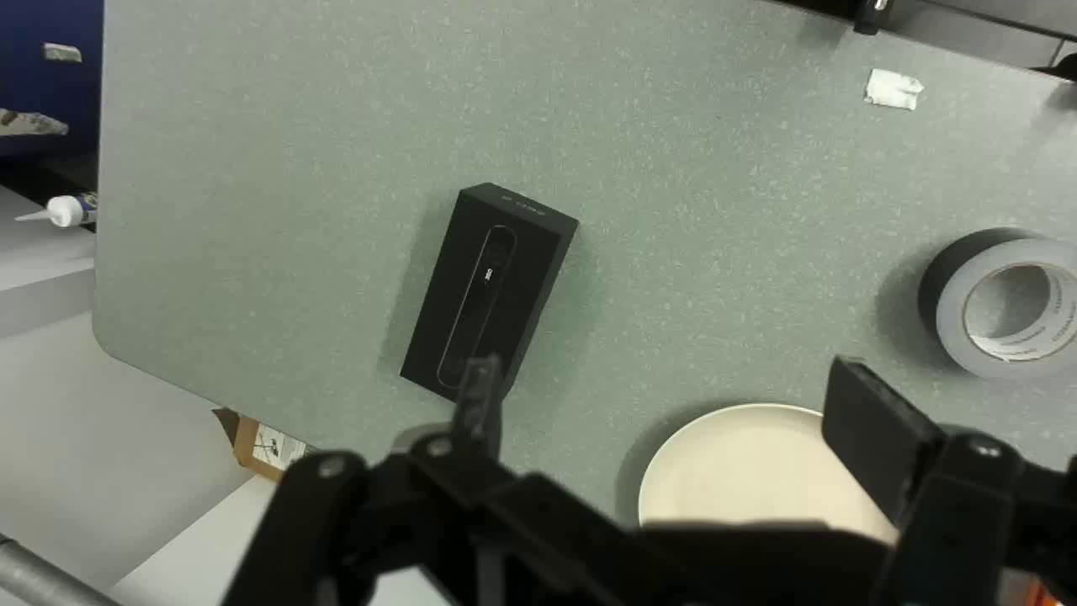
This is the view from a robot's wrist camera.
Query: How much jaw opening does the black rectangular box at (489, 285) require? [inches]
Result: 4.3 inches.
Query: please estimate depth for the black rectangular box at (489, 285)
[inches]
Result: 22.6 inches.
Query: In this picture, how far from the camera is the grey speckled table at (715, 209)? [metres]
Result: 0.572 metres.
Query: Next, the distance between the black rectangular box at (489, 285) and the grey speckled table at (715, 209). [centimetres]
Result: 22.1 centimetres.
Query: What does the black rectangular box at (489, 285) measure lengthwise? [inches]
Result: 8.4 inches.
